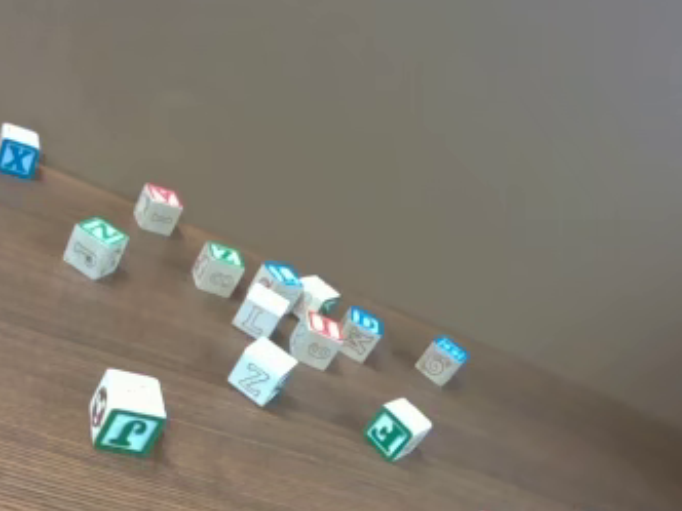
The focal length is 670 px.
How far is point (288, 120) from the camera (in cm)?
58.7
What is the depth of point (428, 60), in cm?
56.8
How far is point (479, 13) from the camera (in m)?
0.549
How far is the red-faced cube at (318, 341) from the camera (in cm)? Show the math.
Actual size ≈ 3.7 cm
Edges: (294, 329), (338, 351)
Size in the image = √((338 − 294)² + (351 − 329)²) = 49 px
Distance from the camera = focal length × actual size ÷ size in the image = 670 × 3.7 ÷ 49 = 50.6 cm
